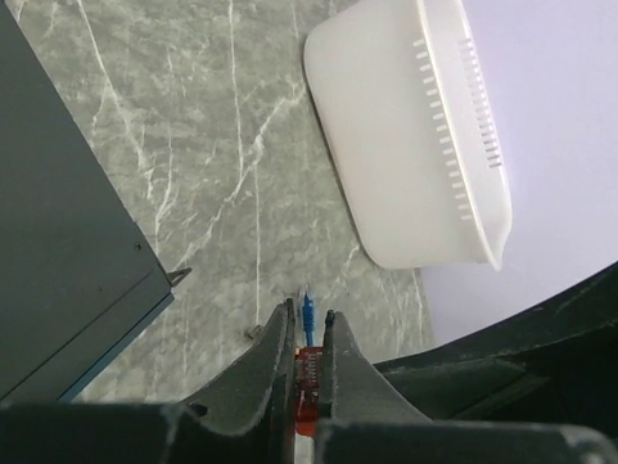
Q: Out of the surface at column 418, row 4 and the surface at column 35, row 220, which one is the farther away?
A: the surface at column 418, row 4
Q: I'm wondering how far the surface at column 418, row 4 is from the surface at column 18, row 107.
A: 36.2 cm
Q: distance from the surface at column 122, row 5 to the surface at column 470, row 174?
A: 51.8 cm
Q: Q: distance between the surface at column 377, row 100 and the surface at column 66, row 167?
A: 34.6 cm
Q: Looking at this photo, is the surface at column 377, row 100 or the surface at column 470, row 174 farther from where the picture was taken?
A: the surface at column 470, row 174
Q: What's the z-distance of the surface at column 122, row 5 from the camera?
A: 35.1 cm
